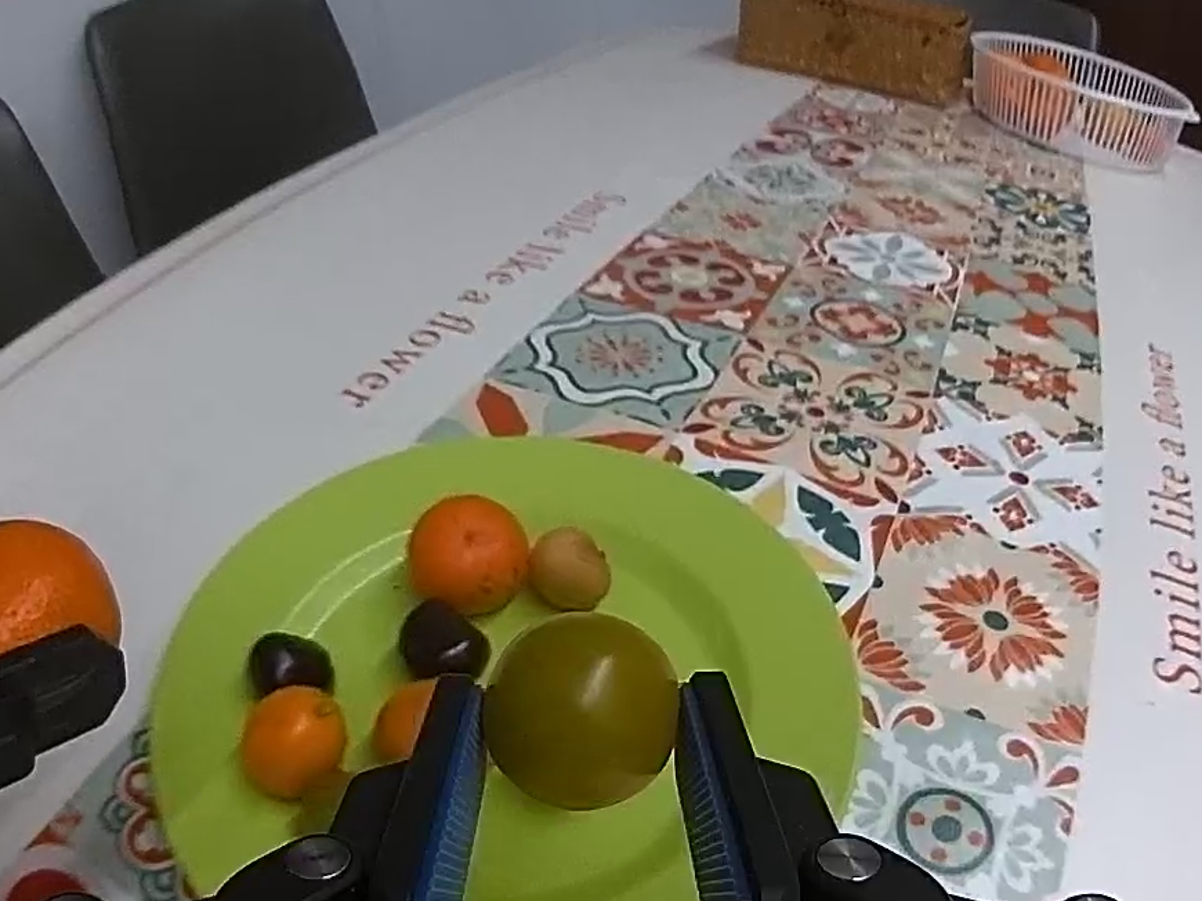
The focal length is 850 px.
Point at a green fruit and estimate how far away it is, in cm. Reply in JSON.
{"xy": [579, 704], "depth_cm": 10.7}
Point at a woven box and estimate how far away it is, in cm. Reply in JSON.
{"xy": [886, 43], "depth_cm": 77.9}
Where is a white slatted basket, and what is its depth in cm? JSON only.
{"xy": [1086, 105], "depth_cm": 64.8}
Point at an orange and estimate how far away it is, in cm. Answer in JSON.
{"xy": [11, 586], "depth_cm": 12.0}
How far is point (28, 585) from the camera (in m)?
0.12
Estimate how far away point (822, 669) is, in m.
0.25
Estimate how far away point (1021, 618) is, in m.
0.28
